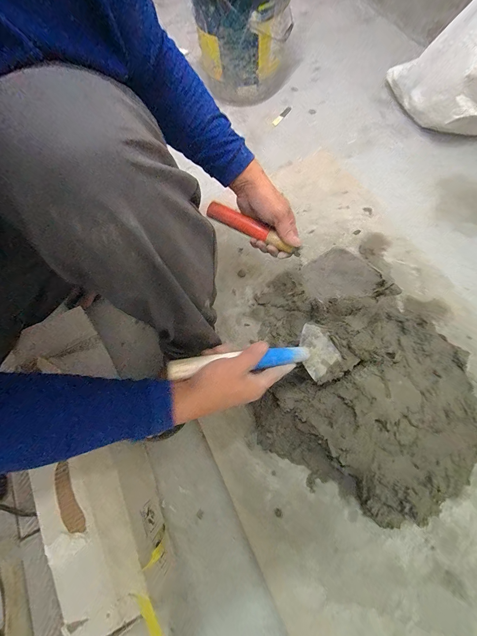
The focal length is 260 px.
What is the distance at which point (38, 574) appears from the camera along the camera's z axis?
1.214 ft

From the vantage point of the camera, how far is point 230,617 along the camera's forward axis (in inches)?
17.86

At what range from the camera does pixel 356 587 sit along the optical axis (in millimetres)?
438

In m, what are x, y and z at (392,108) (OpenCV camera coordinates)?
(0.503, -0.685, 0.864)

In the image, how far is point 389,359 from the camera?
0.469 m

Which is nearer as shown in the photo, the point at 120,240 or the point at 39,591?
the point at 120,240

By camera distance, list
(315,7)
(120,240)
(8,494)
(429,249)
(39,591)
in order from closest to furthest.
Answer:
(120,240), (39,591), (8,494), (429,249), (315,7)

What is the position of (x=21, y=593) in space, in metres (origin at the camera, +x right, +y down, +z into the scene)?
(-0.291, 0.368, 0.354)

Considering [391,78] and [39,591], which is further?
[391,78]

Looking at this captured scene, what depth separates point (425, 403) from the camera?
448 millimetres

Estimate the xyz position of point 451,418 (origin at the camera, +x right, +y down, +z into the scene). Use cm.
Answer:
(35.6, 16.8, 44.3)

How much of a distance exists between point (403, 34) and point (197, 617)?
5.865ft

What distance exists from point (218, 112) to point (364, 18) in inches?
49.55

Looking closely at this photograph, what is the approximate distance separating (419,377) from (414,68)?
857mm

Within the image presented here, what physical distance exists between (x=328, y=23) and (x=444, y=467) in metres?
1.583

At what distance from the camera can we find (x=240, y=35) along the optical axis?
72.5cm

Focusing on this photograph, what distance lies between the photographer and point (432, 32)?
0.913 metres

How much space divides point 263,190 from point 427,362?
419 millimetres

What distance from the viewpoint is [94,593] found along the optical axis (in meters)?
0.349

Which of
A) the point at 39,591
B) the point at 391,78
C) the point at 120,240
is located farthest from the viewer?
the point at 391,78

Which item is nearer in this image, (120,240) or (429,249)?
(120,240)

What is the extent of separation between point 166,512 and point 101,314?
450mm

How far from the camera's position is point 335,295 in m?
0.464
